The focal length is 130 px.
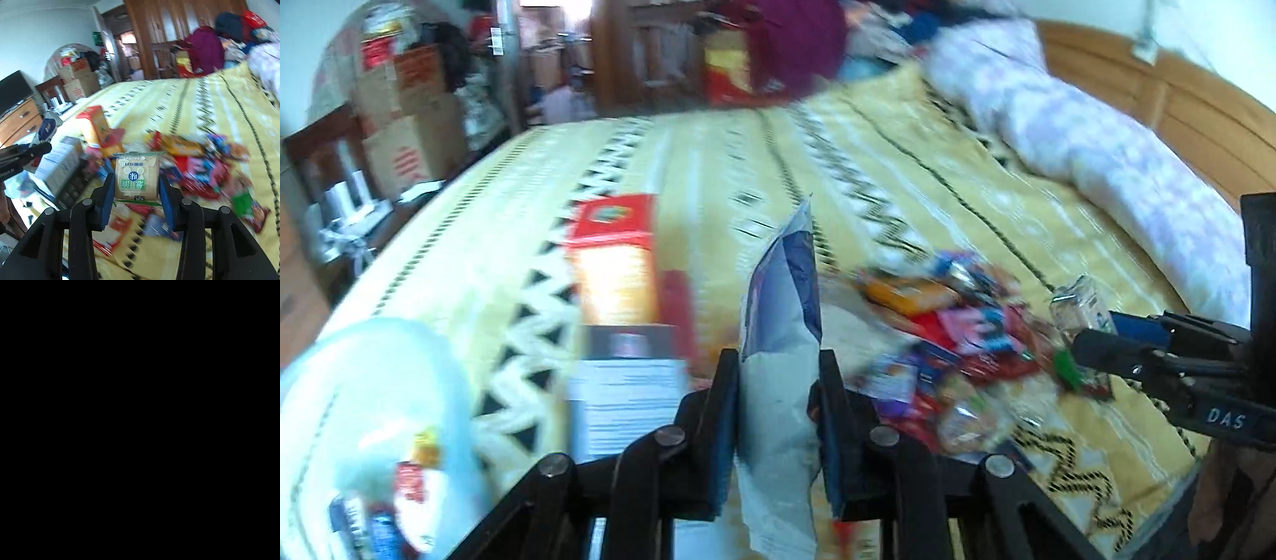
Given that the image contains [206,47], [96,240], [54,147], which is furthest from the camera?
[206,47]

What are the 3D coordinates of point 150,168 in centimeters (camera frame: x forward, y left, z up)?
(11.2, -0.9, -2.5)

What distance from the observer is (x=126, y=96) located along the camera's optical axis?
925mm

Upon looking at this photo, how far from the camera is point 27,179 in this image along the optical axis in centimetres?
35.1

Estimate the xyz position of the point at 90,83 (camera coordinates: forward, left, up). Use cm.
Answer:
(169.8, 71.8, 82.8)

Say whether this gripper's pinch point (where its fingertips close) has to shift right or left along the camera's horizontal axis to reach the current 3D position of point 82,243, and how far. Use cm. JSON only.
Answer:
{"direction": "left", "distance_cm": 2.4}

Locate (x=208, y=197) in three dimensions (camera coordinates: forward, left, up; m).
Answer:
(0.229, -0.141, -0.118)

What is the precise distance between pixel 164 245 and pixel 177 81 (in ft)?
3.70

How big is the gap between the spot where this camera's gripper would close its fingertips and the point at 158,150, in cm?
24.2

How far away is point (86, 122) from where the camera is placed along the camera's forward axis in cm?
39.6

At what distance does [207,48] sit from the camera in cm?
106.6

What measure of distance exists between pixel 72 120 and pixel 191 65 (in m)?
1.40

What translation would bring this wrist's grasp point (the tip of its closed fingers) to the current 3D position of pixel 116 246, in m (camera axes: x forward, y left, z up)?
(0.066, 0.043, -0.166)

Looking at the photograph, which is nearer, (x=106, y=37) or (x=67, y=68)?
(x=67, y=68)

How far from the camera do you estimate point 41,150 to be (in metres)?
0.17

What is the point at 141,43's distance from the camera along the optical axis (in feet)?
5.55

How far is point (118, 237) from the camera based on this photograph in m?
0.20

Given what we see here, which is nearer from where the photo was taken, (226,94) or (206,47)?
(226,94)

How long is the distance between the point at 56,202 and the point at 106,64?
94.68 inches

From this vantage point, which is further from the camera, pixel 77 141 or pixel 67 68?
pixel 67 68

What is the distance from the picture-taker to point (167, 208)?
81 mm

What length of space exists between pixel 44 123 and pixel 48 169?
0.11m

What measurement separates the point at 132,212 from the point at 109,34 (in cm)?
270.8

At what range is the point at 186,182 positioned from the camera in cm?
27.2

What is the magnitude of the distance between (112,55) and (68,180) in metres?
2.33

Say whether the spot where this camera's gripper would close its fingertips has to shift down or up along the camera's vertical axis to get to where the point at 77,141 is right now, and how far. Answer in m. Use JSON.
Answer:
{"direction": "up", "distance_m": 0.036}

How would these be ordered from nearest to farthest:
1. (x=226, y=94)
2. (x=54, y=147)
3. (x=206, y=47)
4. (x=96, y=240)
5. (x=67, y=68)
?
(x=96, y=240) < (x=54, y=147) < (x=226, y=94) < (x=206, y=47) < (x=67, y=68)
